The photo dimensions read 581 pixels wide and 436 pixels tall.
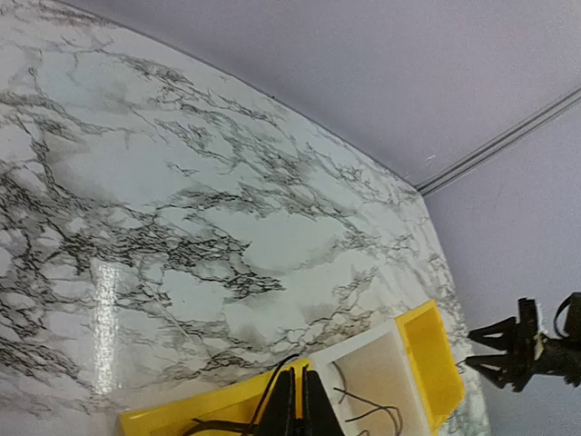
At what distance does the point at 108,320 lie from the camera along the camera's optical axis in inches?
6.98

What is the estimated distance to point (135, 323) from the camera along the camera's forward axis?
0.190 metres

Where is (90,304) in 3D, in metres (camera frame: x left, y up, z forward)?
(0.141, -0.055, 0.173)

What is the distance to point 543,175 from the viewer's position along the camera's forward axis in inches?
23.47

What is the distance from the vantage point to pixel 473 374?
1.808ft

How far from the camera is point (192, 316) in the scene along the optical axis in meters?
0.225

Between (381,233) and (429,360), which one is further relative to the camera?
(381,233)

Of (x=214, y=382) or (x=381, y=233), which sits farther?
(x=381, y=233)

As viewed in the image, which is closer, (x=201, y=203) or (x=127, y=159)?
(x=127, y=159)

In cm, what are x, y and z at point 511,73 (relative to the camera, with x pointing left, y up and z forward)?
(-46.0, 32.3, 48.9)

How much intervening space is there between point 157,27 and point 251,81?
7.06 inches

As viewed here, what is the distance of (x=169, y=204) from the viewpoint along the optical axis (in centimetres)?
25.6

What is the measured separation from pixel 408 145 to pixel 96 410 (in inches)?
28.74

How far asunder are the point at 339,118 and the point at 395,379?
0.480m

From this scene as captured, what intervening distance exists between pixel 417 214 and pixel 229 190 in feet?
1.720

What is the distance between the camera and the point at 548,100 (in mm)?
560

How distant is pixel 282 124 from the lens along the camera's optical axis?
45.6cm
